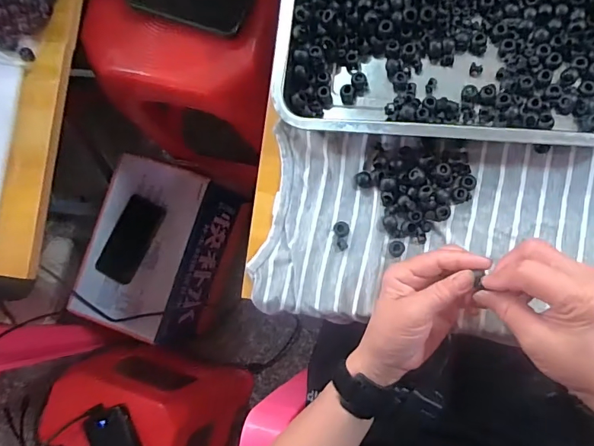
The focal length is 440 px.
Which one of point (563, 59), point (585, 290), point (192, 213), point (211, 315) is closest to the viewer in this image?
point (585, 290)

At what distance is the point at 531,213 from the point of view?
397mm

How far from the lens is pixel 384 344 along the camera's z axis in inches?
14.04

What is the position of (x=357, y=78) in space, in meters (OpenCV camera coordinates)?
(0.061, -0.141, 0.442)

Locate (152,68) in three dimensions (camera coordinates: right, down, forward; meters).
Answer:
(-0.195, -0.209, 0.648)

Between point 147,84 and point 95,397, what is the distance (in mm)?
532

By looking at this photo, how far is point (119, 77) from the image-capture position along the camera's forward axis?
26.07 inches

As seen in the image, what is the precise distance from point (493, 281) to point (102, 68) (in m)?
0.591

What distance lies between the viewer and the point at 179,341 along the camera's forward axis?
931mm

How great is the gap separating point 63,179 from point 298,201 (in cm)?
82.3

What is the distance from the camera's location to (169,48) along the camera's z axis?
62.9 centimetres

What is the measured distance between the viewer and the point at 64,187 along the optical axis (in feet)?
3.577

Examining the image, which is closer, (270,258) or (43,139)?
(270,258)

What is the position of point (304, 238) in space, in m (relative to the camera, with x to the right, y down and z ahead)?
(0.009, 0.017, 0.446)

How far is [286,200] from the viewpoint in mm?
456

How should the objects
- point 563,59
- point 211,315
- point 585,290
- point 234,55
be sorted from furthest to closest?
point 211,315, point 234,55, point 563,59, point 585,290

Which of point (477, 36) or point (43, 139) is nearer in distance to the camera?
point (477, 36)

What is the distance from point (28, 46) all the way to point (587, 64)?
631 millimetres

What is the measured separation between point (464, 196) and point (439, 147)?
0.056m

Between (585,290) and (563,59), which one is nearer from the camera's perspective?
(585,290)

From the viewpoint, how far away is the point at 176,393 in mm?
775

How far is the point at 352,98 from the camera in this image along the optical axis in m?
0.447

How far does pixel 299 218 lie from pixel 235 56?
10.62 inches
